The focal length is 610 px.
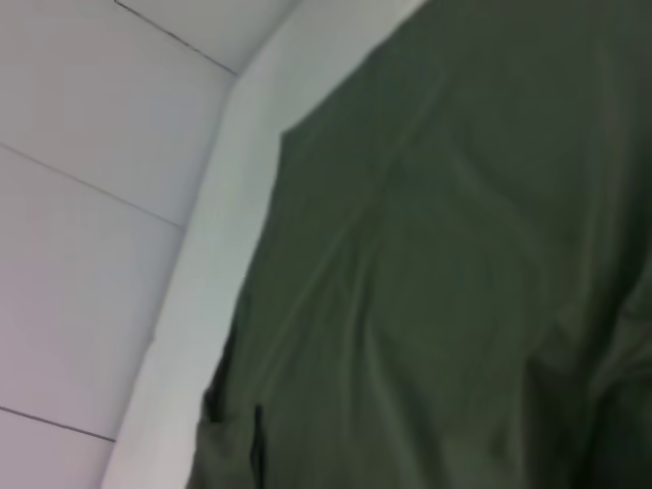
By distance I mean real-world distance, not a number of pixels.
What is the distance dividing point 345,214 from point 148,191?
2.117 feet

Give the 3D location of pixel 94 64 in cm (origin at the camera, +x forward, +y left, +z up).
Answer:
(112.0, 42.6, 32.8)

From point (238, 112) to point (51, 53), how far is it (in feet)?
1.085

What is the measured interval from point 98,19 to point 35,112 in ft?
0.781

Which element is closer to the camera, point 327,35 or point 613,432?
point 613,432

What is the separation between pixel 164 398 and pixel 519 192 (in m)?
0.599

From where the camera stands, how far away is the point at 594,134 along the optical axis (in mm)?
343

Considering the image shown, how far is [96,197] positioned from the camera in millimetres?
1052

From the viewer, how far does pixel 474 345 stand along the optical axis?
0.351 m

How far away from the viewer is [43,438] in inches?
35.11

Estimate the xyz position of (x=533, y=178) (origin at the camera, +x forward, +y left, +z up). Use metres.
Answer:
(0.371, -0.121, 0.041)

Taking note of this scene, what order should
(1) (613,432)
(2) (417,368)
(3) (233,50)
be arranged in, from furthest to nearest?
(3) (233,50), (2) (417,368), (1) (613,432)

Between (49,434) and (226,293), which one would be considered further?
(49,434)

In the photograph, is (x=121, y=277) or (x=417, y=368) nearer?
(x=417, y=368)

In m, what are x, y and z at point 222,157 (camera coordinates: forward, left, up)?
(1.122, 0.198, 0.163)

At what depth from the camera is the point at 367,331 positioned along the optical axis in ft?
1.488

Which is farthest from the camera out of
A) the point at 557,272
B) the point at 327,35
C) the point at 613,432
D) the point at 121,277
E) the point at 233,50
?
the point at 233,50

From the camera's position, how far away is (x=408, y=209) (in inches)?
18.96

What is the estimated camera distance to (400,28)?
0.662 metres

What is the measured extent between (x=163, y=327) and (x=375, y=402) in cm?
63.8

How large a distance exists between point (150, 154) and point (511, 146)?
0.869 metres

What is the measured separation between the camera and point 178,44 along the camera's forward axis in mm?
1246

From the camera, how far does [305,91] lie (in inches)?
34.04
